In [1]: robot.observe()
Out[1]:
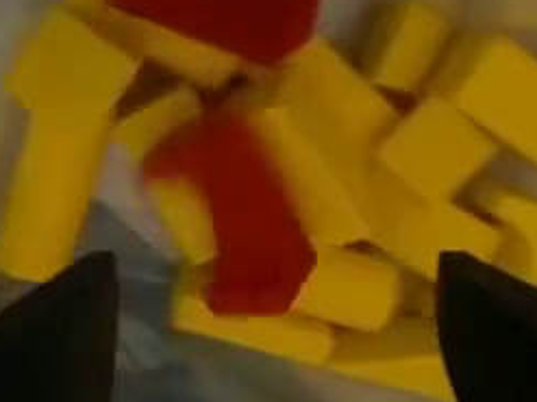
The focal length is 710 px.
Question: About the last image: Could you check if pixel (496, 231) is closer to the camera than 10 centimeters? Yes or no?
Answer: no

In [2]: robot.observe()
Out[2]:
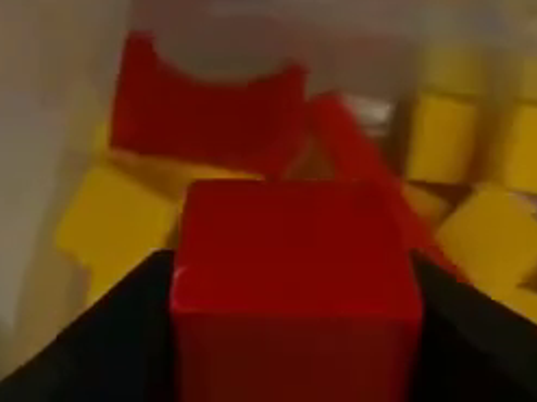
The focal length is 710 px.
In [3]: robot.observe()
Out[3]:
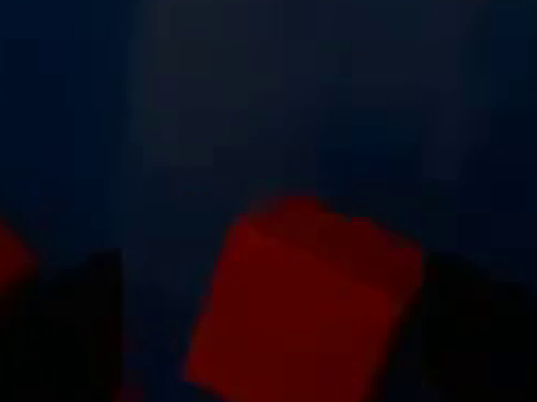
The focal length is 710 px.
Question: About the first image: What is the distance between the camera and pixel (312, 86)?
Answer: I'd say 24.7 centimeters.

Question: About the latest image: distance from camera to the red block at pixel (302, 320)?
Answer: I'd say 10.7 centimeters.

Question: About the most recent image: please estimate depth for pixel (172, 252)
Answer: Somewhere near 14.3 centimeters.

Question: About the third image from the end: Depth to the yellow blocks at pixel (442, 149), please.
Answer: It's about 25.8 centimeters away.

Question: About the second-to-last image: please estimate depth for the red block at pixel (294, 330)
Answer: The camera is 8.1 centimeters from the red block at pixel (294, 330).

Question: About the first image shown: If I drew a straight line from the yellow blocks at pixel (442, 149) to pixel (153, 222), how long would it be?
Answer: Close to 11.0 centimeters.

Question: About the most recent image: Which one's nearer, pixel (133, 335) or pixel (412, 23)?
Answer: Pixel (412, 23) is in front.

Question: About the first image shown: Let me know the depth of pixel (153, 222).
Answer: It's about 26.8 centimeters away.

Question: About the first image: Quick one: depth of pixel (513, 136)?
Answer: 25.7 centimeters.

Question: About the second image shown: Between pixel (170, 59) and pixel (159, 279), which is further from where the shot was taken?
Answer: Looks like pixel (170, 59).

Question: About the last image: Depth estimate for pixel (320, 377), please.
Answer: It's about 10.7 centimeters away.

